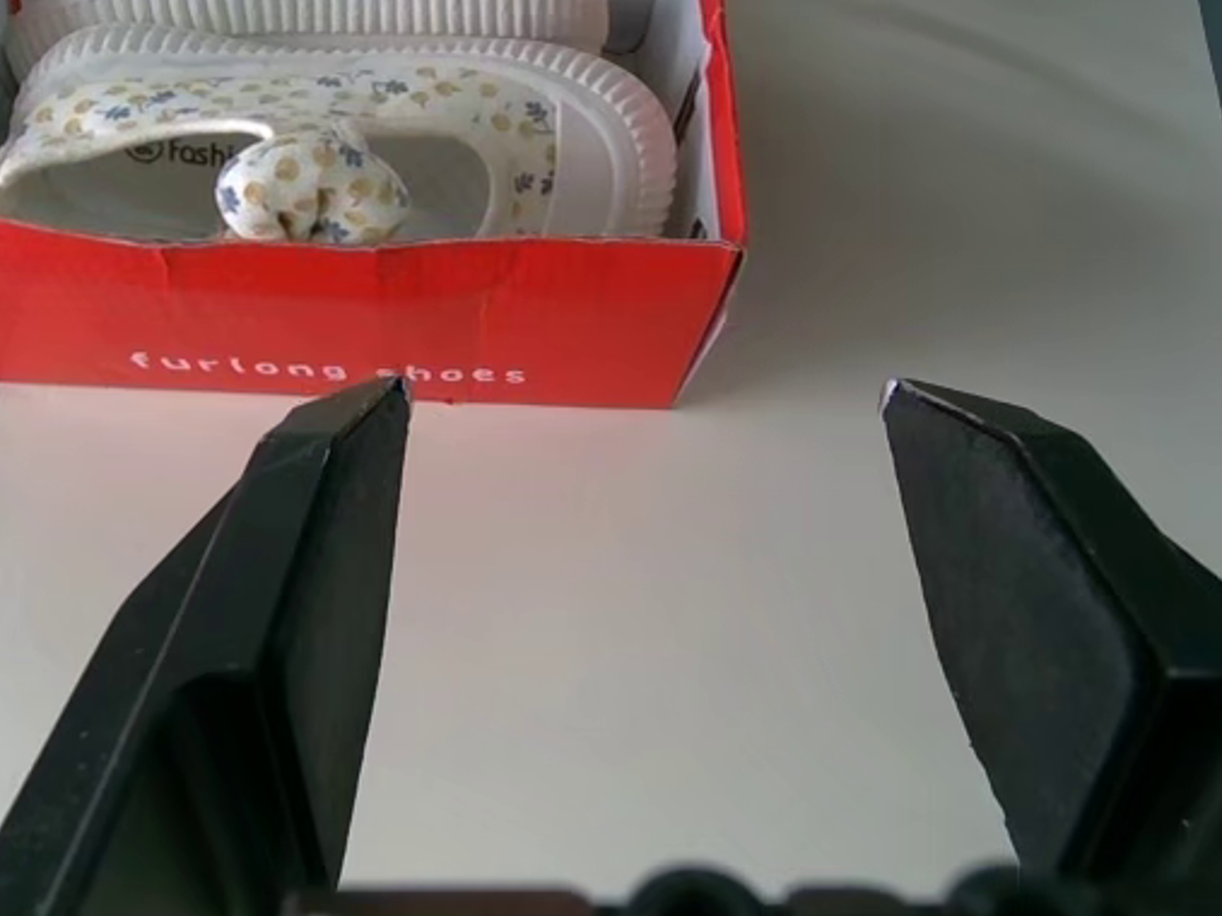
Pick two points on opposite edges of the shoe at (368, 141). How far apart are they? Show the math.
Real size ≈ 14.4 cm
Edge pixels: (13, 127), (673, 153)
Size in the image = √((673 − 13)² + (153 − 127)²) = 661 px
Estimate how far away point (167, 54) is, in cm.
20.5
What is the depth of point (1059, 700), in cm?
6.9
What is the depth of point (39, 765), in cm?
5.7
